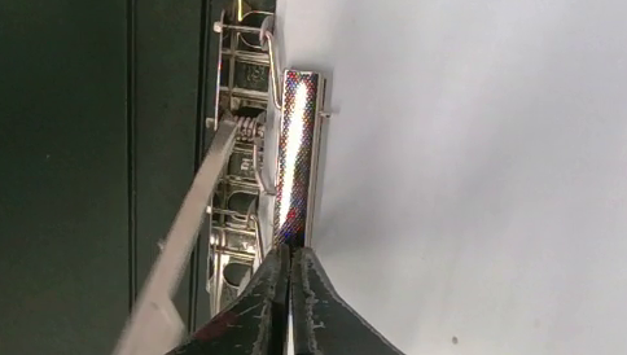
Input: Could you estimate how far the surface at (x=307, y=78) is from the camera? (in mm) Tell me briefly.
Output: Looks like 139 millimeters.
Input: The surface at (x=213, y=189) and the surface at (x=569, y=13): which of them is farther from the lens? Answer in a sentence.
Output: The surface at (x=213, y=189) lies farther out.
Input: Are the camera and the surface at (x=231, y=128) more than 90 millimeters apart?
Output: Yes
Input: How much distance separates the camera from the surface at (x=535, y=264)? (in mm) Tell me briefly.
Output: Around 150 millimeters.
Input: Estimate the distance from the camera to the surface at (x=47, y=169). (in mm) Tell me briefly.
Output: Looks like 163 millimeters.
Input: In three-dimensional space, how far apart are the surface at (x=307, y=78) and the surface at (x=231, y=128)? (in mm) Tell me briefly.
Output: Just about 25 millimeters.
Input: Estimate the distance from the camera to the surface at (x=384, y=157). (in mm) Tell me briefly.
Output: About 146 millimeters from the camera.
